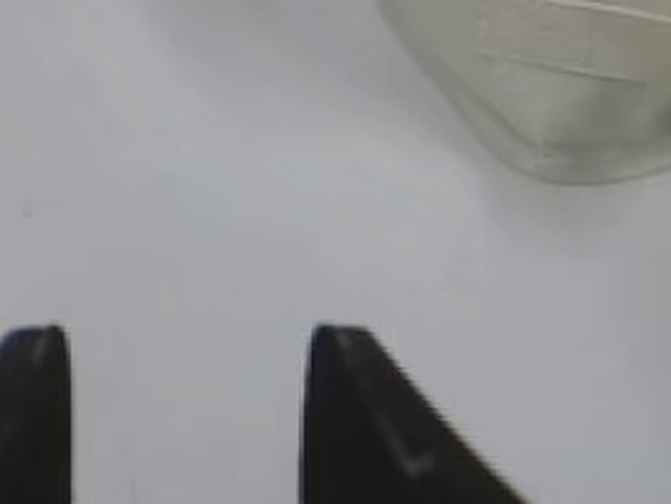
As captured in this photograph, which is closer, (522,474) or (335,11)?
(522,474)

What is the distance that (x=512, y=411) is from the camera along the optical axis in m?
0.42

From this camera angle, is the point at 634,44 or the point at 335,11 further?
the point at 335,11

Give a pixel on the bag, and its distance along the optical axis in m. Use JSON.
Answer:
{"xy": [611, 31], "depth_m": 0.397}

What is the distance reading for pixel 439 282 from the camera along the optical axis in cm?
44.5

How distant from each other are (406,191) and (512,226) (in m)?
0.04

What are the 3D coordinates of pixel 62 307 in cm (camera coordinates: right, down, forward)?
(-9.4, 2.0, 43.0)

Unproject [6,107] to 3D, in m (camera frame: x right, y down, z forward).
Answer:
(-0.130, -0.056, 0.483)

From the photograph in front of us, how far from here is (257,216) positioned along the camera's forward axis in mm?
457

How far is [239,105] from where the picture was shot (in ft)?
1.61

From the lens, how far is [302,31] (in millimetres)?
516

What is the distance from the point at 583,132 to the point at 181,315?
15.2 cm

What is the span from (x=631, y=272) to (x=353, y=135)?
0.11 meters

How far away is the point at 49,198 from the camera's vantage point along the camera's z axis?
45.7cm

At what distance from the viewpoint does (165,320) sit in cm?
43.0

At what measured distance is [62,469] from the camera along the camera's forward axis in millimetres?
112

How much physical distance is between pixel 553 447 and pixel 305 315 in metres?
0.09
